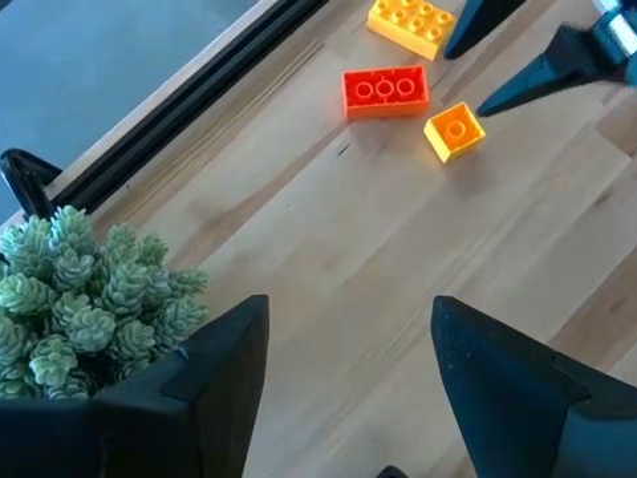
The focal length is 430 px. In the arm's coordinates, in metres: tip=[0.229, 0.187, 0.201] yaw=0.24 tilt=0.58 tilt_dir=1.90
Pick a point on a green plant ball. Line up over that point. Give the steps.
Green plant ball: at (52, 306)
Spot straight below the gripper: (351, 335)
Offset right in the picture: about -0.147 m
Offset up in the picture: about 0.011 m
Picture right, in the arm's axes = (cos(yaw), sin(yaw)) = (cos(0.24), sin(0.24)) = (0.971, 0.238)
Picture up, in the arm's axes = (-sin(yaw), cos(yaw)) = (-0.238, 0.971)
Move = offset right * picture right + offset up * picture up = -0.147 * (0.971, 0.238) + 0.011 * (-0.238, 0.971) = (-0.145, -0.024) m
New position = tip + move = (0.229, 0.187) + (-0.145, -0.024) = (0.084, 0.163) m
Length of the move = sqrt((-0.145)^2 + (-0.024)^2) = 0.147 m
Lined up before the move (within 0.02 m)? 0.147 >= 0.02, so no
